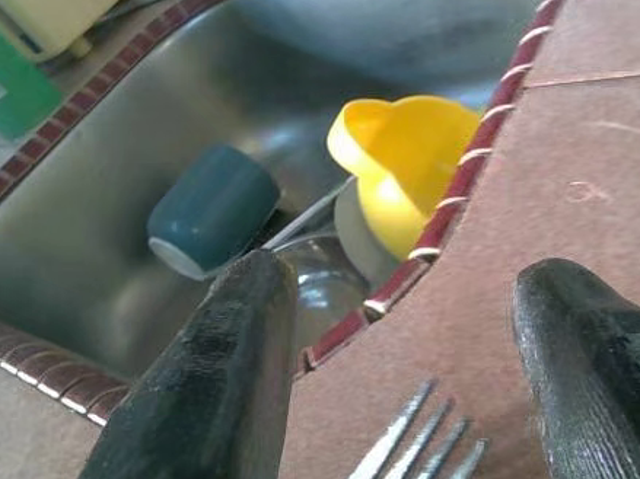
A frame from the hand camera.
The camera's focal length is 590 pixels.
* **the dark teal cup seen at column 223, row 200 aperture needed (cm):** 7
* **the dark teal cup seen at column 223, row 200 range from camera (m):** 0.46
